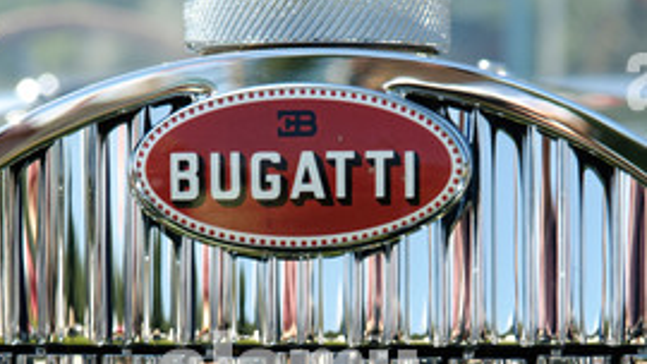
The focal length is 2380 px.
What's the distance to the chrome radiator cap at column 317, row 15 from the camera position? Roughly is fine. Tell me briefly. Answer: Roughly 62cm from the viewpoint.
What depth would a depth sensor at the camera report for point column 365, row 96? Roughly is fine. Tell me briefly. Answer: The depth is 61cm.
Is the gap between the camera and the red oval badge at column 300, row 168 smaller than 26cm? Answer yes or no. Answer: No.
